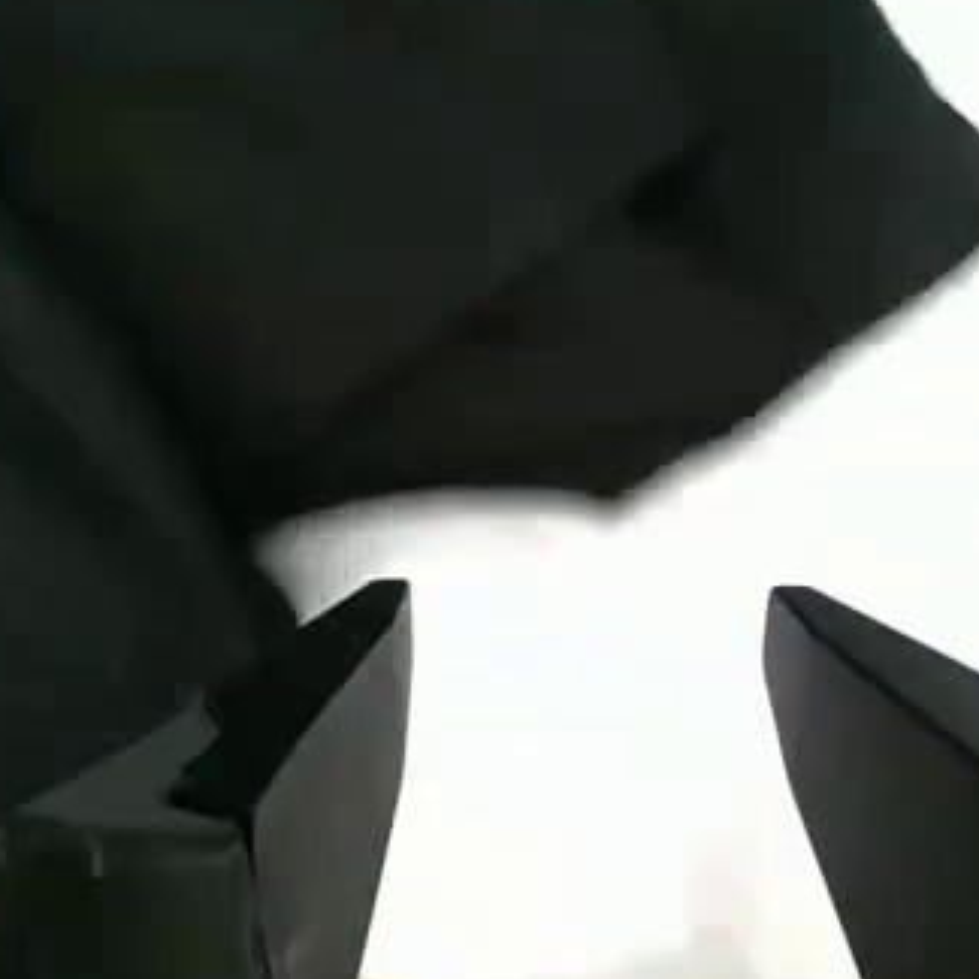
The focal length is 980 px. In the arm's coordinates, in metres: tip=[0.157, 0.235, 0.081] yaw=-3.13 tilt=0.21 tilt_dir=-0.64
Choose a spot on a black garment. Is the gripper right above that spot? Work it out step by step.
Black garment: pixel (104, 231)
Spot straight below the gripper: (621, 453)
Offset right in the picture ~ -0.102 m
Offset up in the picture ~ 0.042 m
Picture right, in the arm's axes = (cos(yaw), sin(yaw)) = (cos(-3.13), sin(-3.13)) = (-1.000, -0.012)
Picture up, in the arm's axes = (-sin(yaw), cos(yaw)) = (0.012, -1.000)
Move = offset right * picture right + offset up * picture up = -0.102 * (-1.000, -0.012) + 0.042 * (0.012, -1.000) = (0.103, -0.041) m
New position = tip + move = (0.157, 0.235) + (0.103, -0.041) = (0.260, 0.194) m
Length of the move = sqrt(0.103**2 + (-0.041)**2) = 0.111 m
Lined up (within 0.02 m)? 0.111 >= 0.02, so no
